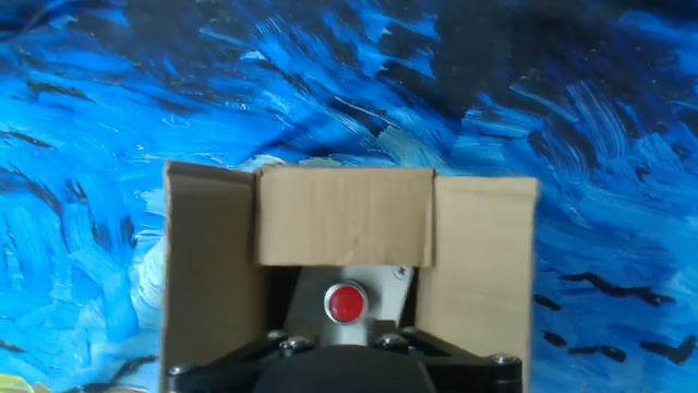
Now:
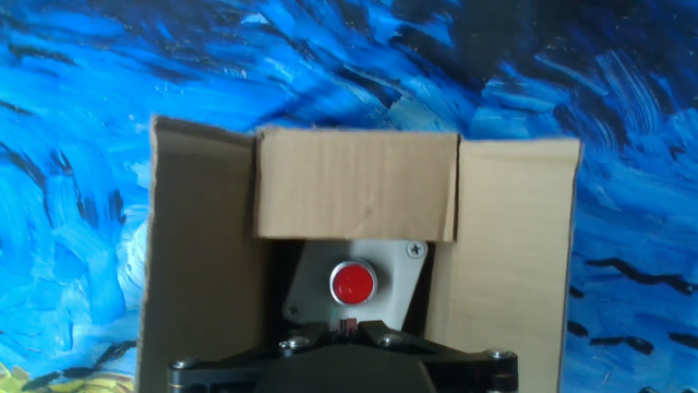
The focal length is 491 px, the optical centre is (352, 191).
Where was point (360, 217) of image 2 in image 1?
[349, 245]
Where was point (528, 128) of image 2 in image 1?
[504, 153]
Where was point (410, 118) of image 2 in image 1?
[397, 145]
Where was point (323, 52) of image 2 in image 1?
[316, 86]
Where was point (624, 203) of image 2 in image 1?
[595, 221]
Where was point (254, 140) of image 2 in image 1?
[254, 176]
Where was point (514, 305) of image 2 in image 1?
[483, 322]
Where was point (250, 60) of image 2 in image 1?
[249, 93]
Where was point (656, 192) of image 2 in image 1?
[624, 211]
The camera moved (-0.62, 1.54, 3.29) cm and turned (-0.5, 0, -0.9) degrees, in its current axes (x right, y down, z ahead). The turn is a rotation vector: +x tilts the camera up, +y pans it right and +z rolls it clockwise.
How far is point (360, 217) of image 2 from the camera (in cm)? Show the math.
Match in image 1: (349, 245)
Lens distortion: small
Without the rotation = (349, 245) rotated by (0.5, 0, 0.9) degrees = (348, 241)
Parallax in y = 241 − 217 = 24 px
Pixels from centre = 241 − 191 = 50 px
Depth = (focal length × move down − pixels from centre × move ahead) ÷ parallax = (491 × 1.54 − 50 × 3.29) ÷ 24 = (756.14 − 164.5) ÷ 24 = 591.64 ÷ 24 = 24.7 cm
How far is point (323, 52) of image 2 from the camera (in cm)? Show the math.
Match in image 1: (316, 86)
Lens distortion: small
Without the rotation = (316, 86) rotated by (0.5, 0, 0.9) degrees = (318, 81)
Parallax in y = 81 − 52 = 29 px
Pixels from centre = 81 − 191 = -110 px
Depth = (focal length × move down − pixels from centre × move ahead) ÷ parallax = (491 × 1.54 − (-110) × 3.29) ÷ 29 = (756.14 − (-361.9)) ÷ 29 = 1118.04 ÷ 29 = 38.6 cm
